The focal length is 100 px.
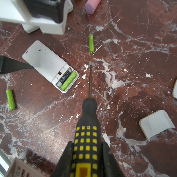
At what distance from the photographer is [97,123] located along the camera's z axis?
84 mm

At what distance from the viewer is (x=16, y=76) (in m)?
0.231

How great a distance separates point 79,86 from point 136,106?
0.128 metres

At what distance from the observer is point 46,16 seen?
0.087 metres

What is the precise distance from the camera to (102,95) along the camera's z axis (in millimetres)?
218

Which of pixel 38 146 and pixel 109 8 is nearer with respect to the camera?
pixel 38 146

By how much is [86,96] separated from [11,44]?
22.8 cm

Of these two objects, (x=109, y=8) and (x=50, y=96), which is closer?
(x=50, y=96)

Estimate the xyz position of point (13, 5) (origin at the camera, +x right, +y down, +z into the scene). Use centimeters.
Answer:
(-6.0, -6.2, 7.9)

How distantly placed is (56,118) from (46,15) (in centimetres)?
17.4

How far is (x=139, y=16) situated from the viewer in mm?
256

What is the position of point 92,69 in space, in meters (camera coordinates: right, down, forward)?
(0.008, -0.039, 0.223)

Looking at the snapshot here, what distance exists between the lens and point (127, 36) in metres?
0.245

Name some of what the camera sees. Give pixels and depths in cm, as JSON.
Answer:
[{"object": "screwdriver", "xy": [87, 138], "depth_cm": 7.4}]

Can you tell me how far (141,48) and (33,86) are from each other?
0.869 feet

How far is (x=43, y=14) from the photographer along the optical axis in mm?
87

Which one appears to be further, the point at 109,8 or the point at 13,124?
the point at 109,8

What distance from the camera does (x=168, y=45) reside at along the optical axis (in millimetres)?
238
